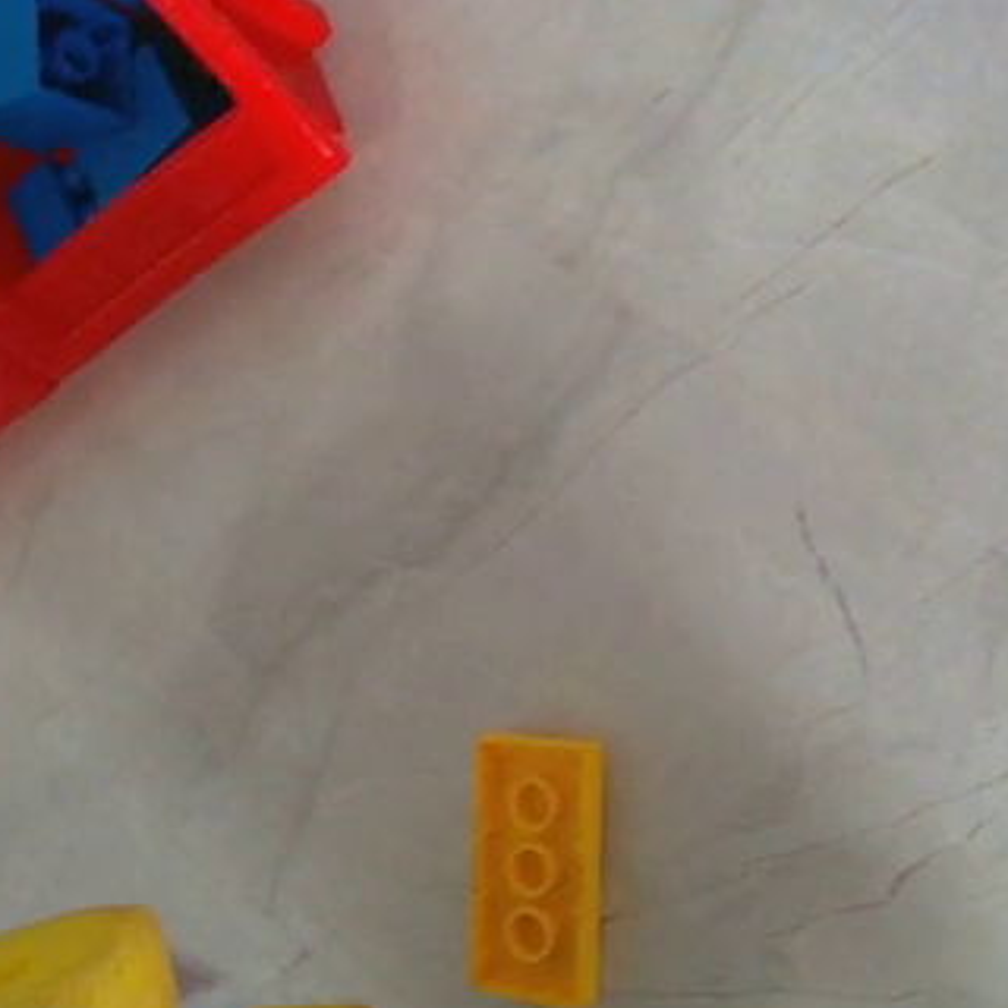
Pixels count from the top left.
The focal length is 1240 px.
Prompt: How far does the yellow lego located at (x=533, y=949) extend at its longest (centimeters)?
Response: I'd guess 6.5 cm.

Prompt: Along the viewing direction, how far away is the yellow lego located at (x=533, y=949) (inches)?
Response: Somewhere near 12.1 in.

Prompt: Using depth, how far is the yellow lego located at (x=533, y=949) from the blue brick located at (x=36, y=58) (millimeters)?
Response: It comes to 263 mm.

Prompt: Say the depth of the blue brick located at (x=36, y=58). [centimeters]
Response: Roughly 32.1 cm.

